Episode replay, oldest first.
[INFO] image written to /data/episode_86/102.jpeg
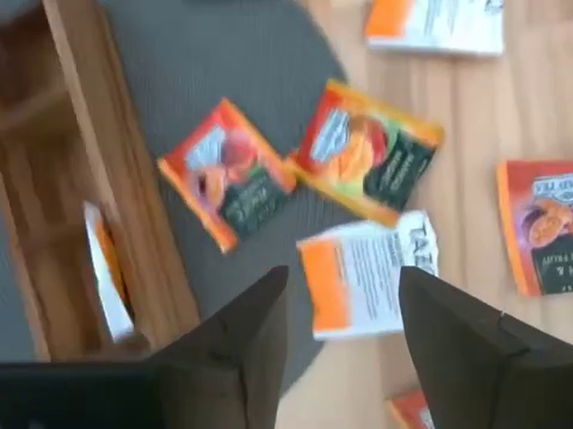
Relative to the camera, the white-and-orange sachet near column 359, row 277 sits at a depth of 0.221 metres.
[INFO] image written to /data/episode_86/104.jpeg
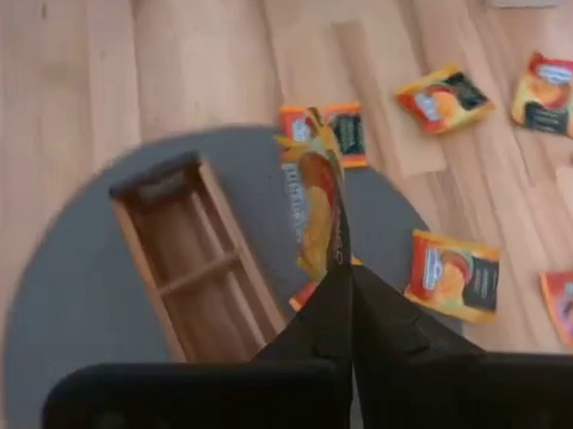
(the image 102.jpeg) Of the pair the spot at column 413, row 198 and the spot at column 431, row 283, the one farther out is the spot at column 413, row 198.
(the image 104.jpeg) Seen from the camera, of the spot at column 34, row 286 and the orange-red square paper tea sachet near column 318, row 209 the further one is the spot at column 34, row 286.
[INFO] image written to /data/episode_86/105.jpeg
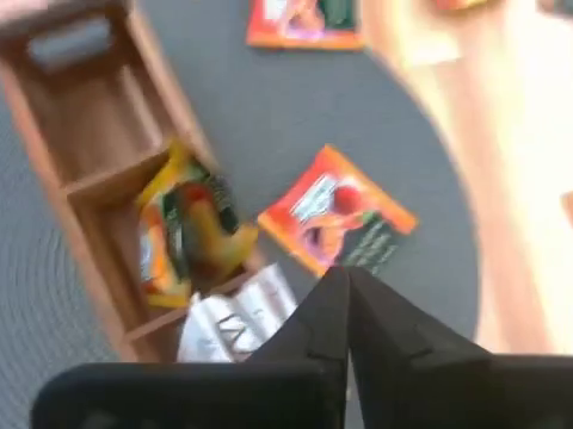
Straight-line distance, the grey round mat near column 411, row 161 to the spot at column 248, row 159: 0.106 metres.
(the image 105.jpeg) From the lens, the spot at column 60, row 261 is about 0.235 metres away.
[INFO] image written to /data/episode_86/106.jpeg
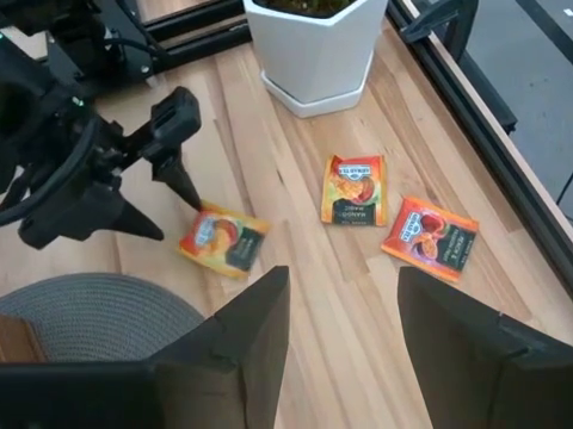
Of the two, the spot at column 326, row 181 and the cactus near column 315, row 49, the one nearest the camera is the cactus near column 315, row 49.
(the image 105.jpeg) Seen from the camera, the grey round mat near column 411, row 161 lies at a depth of 0.250 metres.
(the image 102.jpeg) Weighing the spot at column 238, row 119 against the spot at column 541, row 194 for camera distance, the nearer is the spot at column 541, row 194.
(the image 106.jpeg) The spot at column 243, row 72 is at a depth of 0.487 metres.
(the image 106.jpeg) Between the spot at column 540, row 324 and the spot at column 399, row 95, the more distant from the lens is the spot at column 399, row 95.
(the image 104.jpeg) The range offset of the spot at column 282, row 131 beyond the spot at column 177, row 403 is 0.326 metres.
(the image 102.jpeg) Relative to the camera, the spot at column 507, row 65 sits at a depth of 0.211 metres.
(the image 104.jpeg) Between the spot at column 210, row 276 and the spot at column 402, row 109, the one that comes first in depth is the spot at column 210, row 276.
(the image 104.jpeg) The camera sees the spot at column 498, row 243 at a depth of 0.323 metres.
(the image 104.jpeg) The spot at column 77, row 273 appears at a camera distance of 0.341 metres.
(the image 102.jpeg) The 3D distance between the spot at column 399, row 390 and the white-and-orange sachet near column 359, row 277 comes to 0.070 metres.
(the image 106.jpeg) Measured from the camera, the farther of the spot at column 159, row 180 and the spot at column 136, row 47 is the spot at column 136, row 47.
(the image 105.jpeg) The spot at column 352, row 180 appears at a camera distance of 0.242 metres.
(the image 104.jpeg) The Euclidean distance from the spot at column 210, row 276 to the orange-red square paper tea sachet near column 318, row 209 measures 0.178 metres.
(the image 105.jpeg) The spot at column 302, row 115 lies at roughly 0.253 metres from the camera.
